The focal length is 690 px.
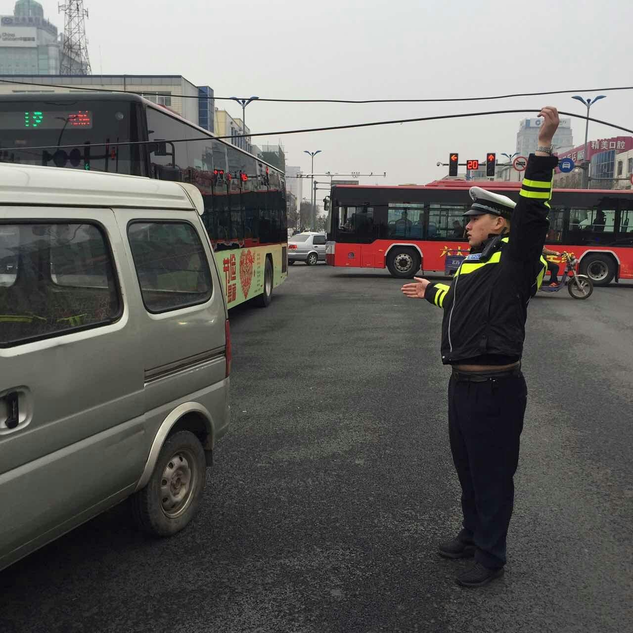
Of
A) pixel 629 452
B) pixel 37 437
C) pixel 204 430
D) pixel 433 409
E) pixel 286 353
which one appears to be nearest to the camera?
pixel 37 437

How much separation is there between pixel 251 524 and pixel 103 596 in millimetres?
1028

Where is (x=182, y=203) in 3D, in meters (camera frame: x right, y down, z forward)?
(-0.80, -0.68, 4.14)

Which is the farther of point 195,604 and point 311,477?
point 311,477

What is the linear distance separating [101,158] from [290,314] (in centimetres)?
682

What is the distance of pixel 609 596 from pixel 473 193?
2.05 metres

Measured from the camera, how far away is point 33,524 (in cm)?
283

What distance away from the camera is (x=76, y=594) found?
10.7ft

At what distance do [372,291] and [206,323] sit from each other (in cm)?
1542

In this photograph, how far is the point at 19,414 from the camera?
2697 millimetres

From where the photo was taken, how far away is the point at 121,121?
26.1 ft

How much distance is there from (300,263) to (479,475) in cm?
3096

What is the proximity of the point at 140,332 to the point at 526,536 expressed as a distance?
7.93 feet

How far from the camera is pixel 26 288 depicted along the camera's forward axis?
2.84 m

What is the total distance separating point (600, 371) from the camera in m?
8.70

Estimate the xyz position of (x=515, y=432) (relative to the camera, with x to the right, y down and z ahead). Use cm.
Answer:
(97, 56, 338)

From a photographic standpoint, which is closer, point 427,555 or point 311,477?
point 427,555

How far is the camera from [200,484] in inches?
162

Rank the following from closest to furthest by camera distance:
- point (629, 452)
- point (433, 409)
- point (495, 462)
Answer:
point (495, 462)
point (629, 452)
point (433, 409)

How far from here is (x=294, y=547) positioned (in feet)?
12.4

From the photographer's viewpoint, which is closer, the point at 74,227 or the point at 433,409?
the point at 74,227

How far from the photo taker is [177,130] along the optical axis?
9.01 m

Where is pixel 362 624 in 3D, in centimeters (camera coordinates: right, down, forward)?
(20, 135, 304)
